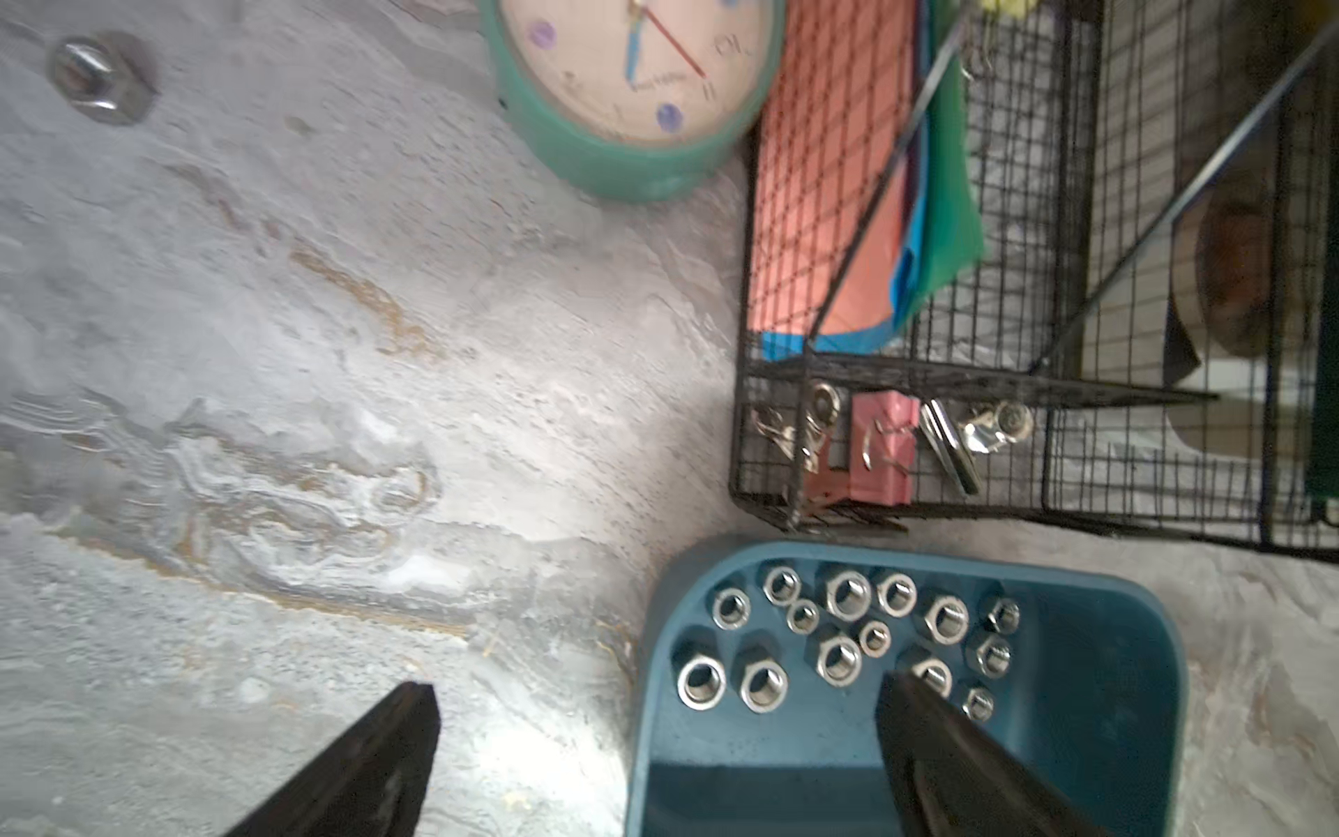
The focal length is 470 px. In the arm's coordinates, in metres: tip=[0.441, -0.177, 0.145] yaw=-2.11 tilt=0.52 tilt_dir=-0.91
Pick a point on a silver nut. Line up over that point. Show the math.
Silver nut: pixel (732, 608)
Where the gripper would land: (602, 545)
Error right in the image ~ 0.062 m
Error up in the image ~ -0.030 m
Image right, in the arm's axes = (cos(yaw), sin(yaw)) = (cos(-2.11), sin(-2.11)) = (-0.513, -0.858)
Image up, in the arm's axes = (-sin(yaw), cos(yaw)) = (0.858, -0.513)
Move = error right * image right + error up * image up = 0.062 * (-0.513, -0.858) + (-0.030) * (0.858, -0.513) = (-0.058, -0.038) m
Goal = tip + move = (0.441, -0.177) + (-0.058, -0.038) = (0.383, -0.215) m
Distance to move = sqrt((-0.058)**2 + (-0.038)**2) = 0.069 m
Lined up before the move (within 0.02 m)? 0.069 >= 0.02, so no
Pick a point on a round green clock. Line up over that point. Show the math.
Round green clock: pixel (634, 85)
Where the gripper would land: (602, 545)
Error right in the image ~ 0.011 m
Error up in the image ~ 0.181 m
Image right, in the arm's axes = (cos(yaw), sin(yaw)) = (cos(-2.11), sin(-2.11)) = (-0.513, -0.858)
Image up, in the arm's axes = (-sin(yaw), cos(yaw)) = (0.858, -0.513)
Move = error right * image right + error up * image up = 0.011 * (-0.513, -0.858) + 0.181 * (0.858, -0.513) = (0.150, -0.102) m
Goal = tip + move = (0.441, -0.177) + (0.150, -0.102) = (0.591, -0.279) m
Distance to move = sqrt(0.150**2 + (-0.102)**2) = 0.181 m
Lined up before the move (within 0.02 m)? 0.181 >= 0.02, so no
